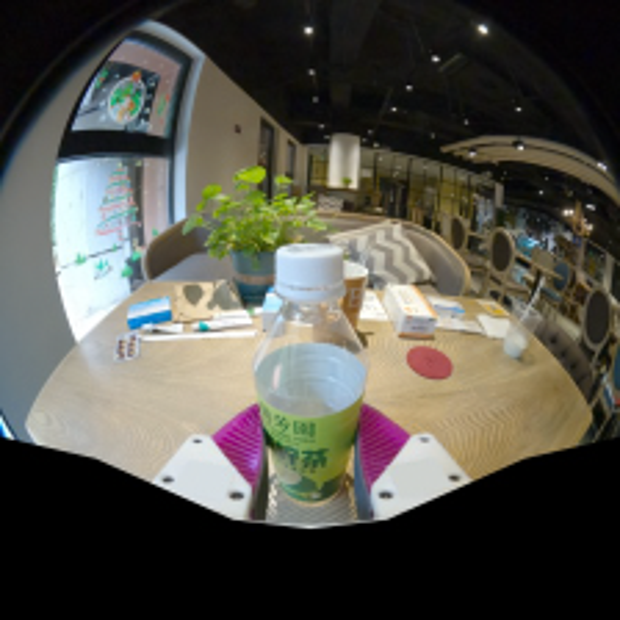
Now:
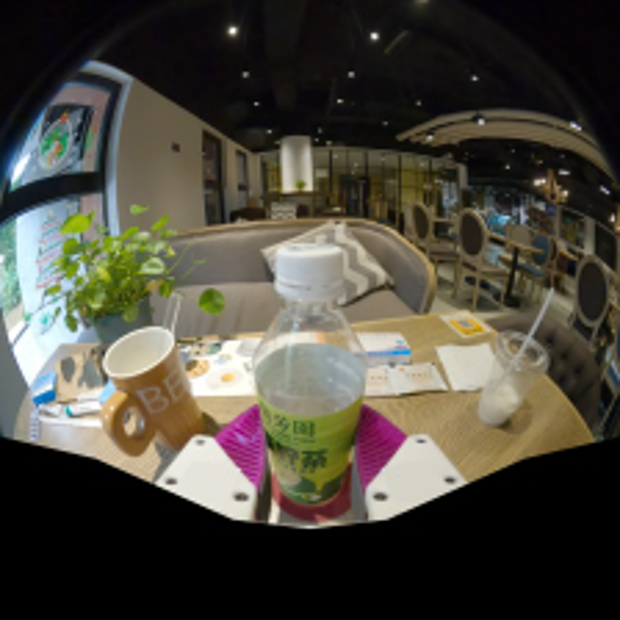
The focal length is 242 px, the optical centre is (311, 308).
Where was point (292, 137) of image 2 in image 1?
[342, 134]
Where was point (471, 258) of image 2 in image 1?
[498, 273]
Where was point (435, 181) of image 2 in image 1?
[473, 196]
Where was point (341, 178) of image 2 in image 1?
[382, 180]
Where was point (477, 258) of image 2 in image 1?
[503, 274]
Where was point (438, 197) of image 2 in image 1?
[474, 212]
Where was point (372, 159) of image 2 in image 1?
[415, 166]
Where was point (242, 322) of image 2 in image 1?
hidden
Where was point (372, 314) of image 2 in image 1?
hidden
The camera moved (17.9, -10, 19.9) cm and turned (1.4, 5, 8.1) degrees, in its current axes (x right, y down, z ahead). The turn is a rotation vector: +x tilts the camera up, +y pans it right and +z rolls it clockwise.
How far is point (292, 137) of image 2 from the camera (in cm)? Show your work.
In image 1: (342, 134)
Lens distortion: too large to triangulate
Depth ≈ 394.0 cm
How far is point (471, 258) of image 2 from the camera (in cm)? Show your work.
In image 1: (498, 273)
Lens distortion: too large to triangulate
Depth ≈ 189.5 cm
